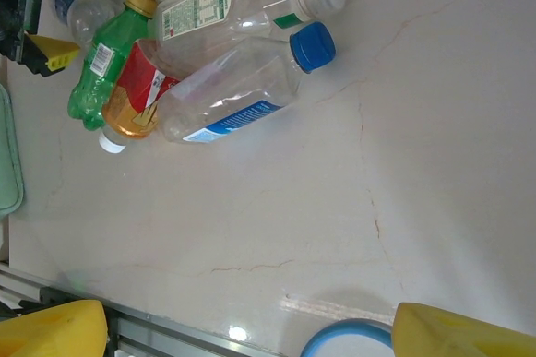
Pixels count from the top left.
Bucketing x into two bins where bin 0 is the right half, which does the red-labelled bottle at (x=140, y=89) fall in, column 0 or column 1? column 1
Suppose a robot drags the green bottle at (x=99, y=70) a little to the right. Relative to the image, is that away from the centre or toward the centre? toward the centre
